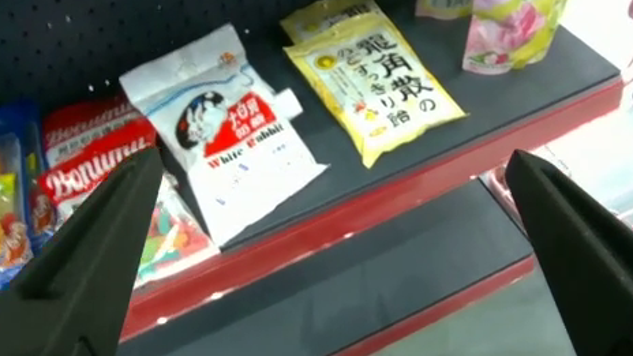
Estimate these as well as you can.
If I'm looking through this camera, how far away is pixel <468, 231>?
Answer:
34.1 inches
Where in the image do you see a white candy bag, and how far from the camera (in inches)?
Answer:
<225, 128>, 18.5 inches
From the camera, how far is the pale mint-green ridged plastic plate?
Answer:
I'd need a view that shows the pale mint-green ridged plastic plate, and this one doesn't.
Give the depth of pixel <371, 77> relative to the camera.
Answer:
20.3 inches
